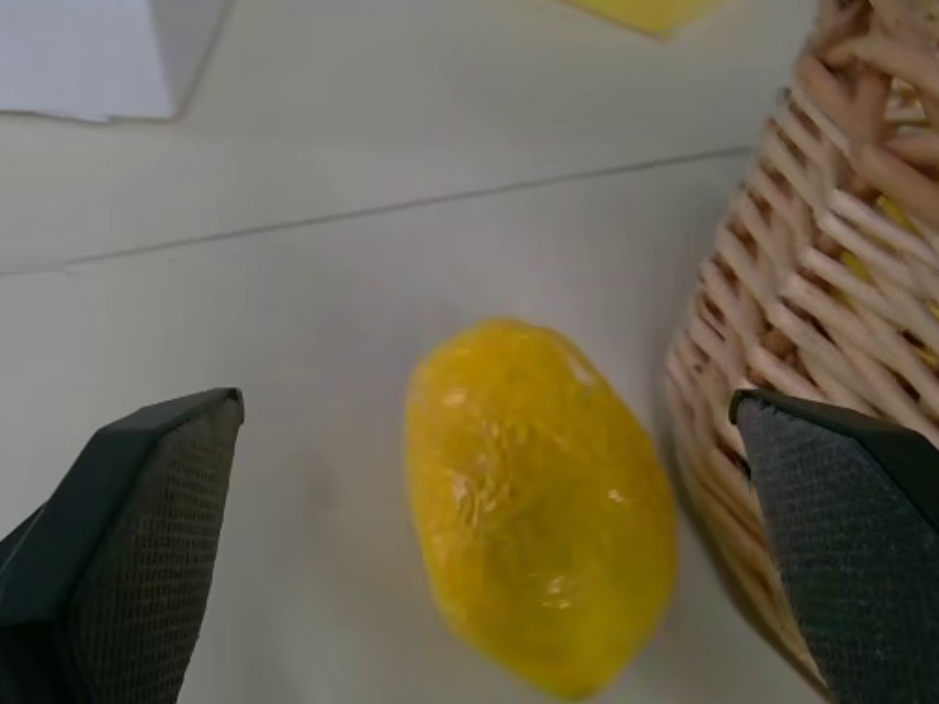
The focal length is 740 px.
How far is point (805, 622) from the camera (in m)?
0.08
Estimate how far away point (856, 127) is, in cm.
11.3
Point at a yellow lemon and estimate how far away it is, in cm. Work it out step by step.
Position in the image: (543, 531)
Edges: (478, 323), (600, 687)
Size in the image = √((600 - 478)² + (687 - 323)²) = 384 px
Actual size ≈ 7.1 cm
Depth = focal length · actual size / size in the image = 740 · 7.1 / 384 = 13.7 cm
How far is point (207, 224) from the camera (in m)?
0.22
